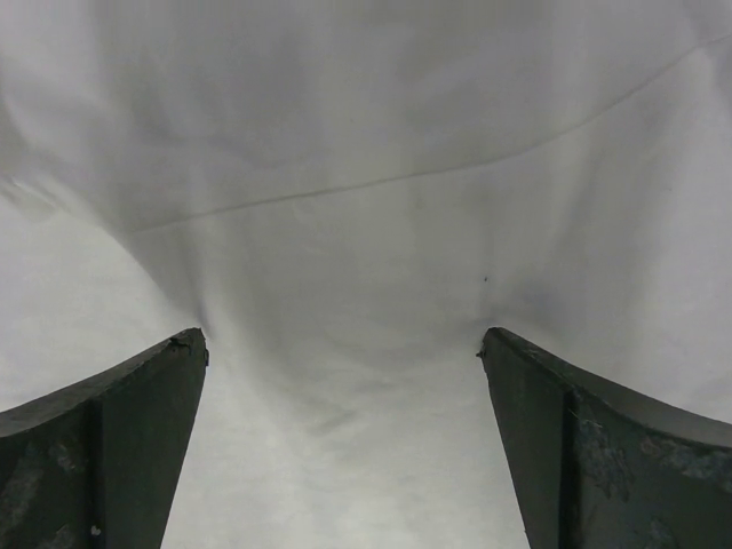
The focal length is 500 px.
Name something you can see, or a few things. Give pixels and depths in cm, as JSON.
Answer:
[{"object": "cloth", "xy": [349, 264], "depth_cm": 15.9}]

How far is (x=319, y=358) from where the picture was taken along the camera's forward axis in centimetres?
17.4

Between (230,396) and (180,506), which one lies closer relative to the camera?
(230,396)

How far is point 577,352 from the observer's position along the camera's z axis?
160 millimetres

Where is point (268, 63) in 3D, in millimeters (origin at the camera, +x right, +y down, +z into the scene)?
(-27, -59, 137)

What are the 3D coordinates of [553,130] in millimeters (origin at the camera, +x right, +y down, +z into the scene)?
(50, -39, 136)

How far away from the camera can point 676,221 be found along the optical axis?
0.141m

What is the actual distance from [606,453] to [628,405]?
11 millimetres

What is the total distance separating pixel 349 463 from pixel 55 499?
0.439 ft

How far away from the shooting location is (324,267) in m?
0.160

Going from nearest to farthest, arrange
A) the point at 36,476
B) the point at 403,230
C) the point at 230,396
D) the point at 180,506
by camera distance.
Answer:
1. the point at 36,476
2. the point at 403,230
3. the point at 230,396
4. the point at 180,506

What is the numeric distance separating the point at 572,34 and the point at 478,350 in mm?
95

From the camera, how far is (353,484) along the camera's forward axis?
19.8cm

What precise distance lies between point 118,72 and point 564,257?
0.470ft

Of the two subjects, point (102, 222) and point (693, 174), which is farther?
point (102, 222)

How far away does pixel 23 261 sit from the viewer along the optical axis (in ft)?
0.575

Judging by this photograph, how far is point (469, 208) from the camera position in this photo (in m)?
0.148

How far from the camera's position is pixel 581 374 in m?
0.104
